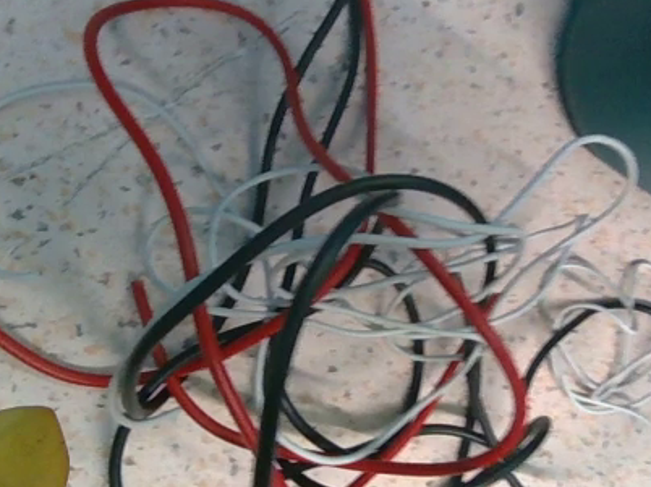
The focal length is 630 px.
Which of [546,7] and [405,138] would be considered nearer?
[405,138]

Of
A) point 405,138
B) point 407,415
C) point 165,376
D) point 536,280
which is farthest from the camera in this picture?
point 536,280

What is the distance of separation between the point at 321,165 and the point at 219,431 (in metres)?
0.073

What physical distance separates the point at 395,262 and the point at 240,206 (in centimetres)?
5.2

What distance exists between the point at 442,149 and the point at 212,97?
3.07 inches

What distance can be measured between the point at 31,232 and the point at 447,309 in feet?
0.410

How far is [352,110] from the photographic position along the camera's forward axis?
0.194 metres

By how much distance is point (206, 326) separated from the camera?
0.146 m

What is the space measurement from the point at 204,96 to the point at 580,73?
5.11 inches

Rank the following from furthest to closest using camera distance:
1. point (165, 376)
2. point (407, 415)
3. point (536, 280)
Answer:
1. point (536, 280)
2. point (407, 415)
3. point (165, 376)

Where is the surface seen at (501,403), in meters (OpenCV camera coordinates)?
(0.061, 0.055, 0.217)

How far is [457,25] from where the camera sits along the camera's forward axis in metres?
0.212

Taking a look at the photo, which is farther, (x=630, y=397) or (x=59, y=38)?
(x=630, y=397)

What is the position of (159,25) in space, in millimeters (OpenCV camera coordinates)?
(-45, -59, 170)

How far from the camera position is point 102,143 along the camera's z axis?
6.47 inches

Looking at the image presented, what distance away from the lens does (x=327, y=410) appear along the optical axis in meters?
0.190

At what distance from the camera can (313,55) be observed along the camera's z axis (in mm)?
189

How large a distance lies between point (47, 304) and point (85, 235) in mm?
19

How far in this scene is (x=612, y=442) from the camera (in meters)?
0.240

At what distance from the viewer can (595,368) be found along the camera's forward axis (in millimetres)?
237

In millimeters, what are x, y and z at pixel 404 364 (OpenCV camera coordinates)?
(25, 38, 201)

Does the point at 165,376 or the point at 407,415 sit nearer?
the point at 165,376

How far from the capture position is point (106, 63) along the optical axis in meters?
0.165
